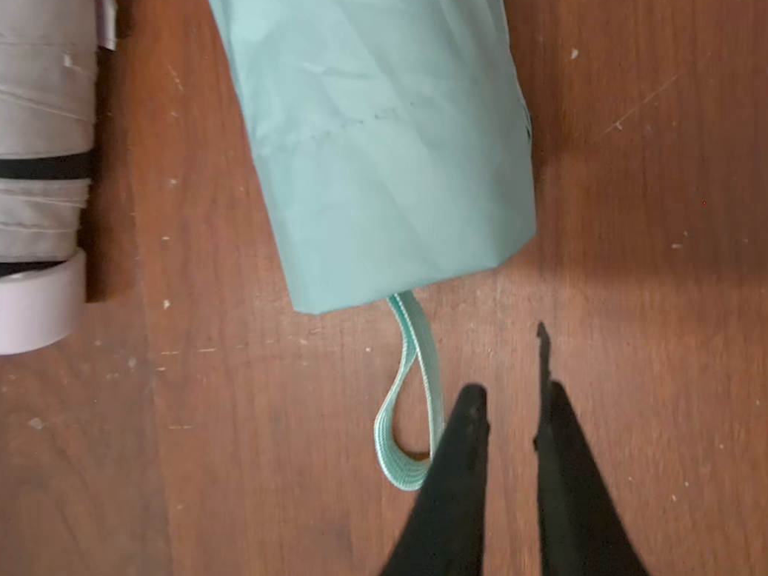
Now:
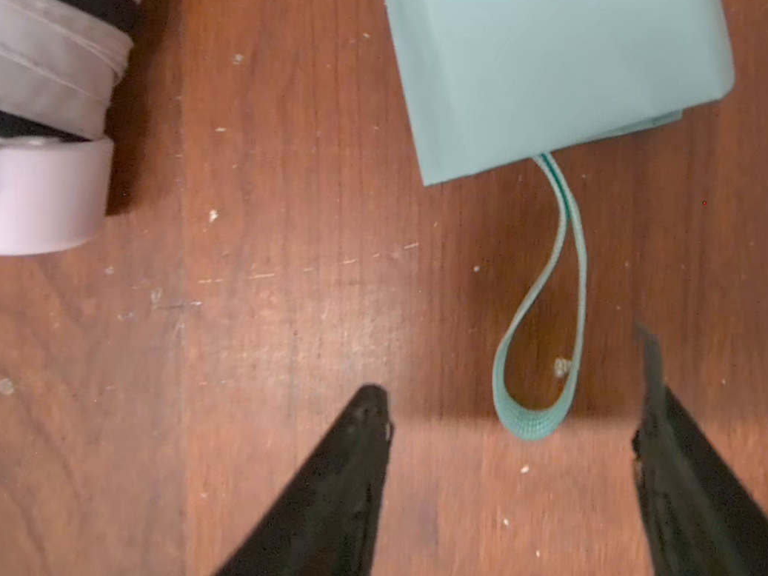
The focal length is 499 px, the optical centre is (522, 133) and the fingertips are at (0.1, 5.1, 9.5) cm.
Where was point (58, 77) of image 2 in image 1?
[26, 228]
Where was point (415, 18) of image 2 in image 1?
[270, 187]
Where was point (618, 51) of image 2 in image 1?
[409, 232]
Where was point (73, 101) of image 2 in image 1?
[43, 239]
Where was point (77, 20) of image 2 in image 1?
[33, 187]
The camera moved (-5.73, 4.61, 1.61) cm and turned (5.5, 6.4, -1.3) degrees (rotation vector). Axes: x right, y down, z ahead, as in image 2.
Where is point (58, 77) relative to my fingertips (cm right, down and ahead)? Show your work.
Match in image 1: (26, 228)
Lens distortion: small
With the camera's turn undone = (26, 228) rotated by (-5.5, -6.4, 1.3) degrees = (-117, 281)
Parallax in y = 281 - 77 = 204 px
Pixels from centre = 281 - 133 = 148 px
Depth = (focal length × move down - pixels from centre × move ahead) / parallax = (499 × 4.61 - 148 × 1.61) / 204 = (2300.39 - 238.28) / 204 = 2062.11 / 204 = 10.1 cm
Right of the camera = (x - centre x) × depth / focal length = (58 - 522) × 10.1 / 499 = -9.4 cm
Down from the camera = (y - centre y) × depth / focal length = (77 - 133) × 10.1 / 499 = -1.1 cm
From the fingertips = (right, down, depth) - fingertips = (-9.4, -1.1, 10.1) - (0.1, 5.1, 9.5) = (-9.5, -6.2, 0.6) cm
Between the fingers? no
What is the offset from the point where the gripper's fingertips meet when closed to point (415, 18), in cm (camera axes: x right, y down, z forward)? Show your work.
Match in image 1: (270, 187)
Lens distortion: small
With the camera's turn undone = (270, 187) rotated by (-5.5, -6.4, 1.3) degrees = (189, 235)
Parallax in x = 189 - 415 = -226 px
Pixels from centre = 189 - 522 = -333 px
Depth = (focal length × move right - pixels from centre × move ahead) / parallax = (499 × (-5.73) - (-333) × 1.61) / (-226) = (-2859.27 - (-536.13)) / (-226) = -2323.14 / (-226) = 10.3 cm
Right of the camera ≈ -2.2 cm
Down from the camera ≈ -2.2 cm
From the fingertips = (right, down, depth) - fingertips = (-2.2, -2.2, 10.3) - (0.1, 5.1, 9.5) = (-2.3, -7.3, 0.8) cm
Between the fingers? no
